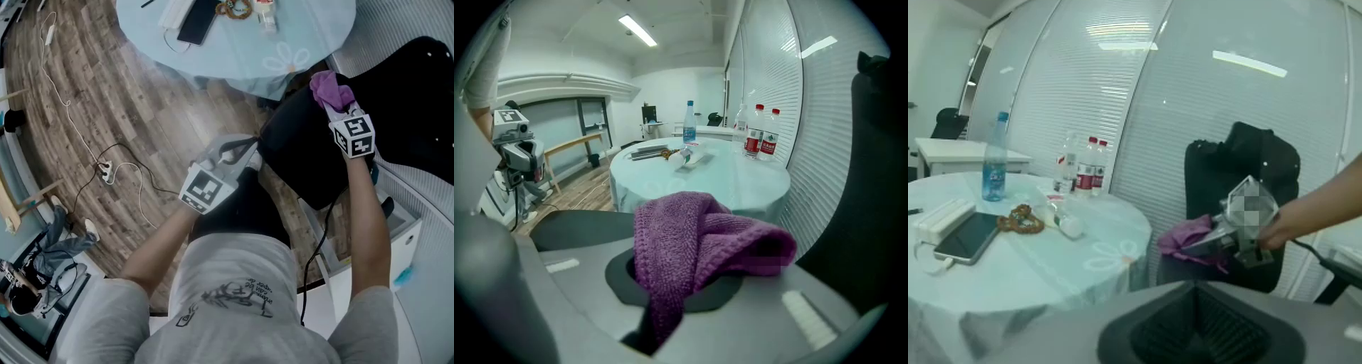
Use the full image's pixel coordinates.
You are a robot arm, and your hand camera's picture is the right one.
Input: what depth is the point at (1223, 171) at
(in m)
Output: 0.540 metres
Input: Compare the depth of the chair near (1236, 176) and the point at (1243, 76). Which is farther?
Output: the point at (1243, 76)
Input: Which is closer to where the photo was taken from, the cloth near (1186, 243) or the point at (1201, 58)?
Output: the cloth near (1186, 243)
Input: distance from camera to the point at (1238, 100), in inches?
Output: 26.8 inches
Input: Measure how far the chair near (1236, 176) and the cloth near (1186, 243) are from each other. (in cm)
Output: 38.2 centimetres
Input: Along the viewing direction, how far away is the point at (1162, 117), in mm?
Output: 834 millimetres
